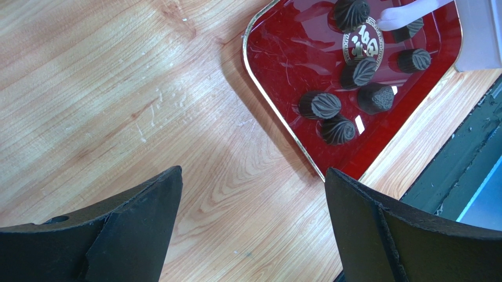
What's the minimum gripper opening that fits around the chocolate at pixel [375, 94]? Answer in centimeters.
3.3

